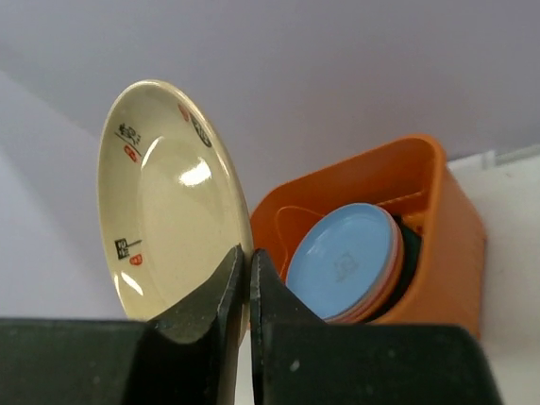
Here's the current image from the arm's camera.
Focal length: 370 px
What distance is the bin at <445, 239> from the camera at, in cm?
39.1 centimeters
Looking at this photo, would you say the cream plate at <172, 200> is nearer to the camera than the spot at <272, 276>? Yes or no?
No
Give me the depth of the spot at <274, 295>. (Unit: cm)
9.4 centimeters
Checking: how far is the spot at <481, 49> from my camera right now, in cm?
47.5 centimeters
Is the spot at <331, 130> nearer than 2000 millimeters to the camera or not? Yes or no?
Yes
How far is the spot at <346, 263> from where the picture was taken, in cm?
55.8 centimeters
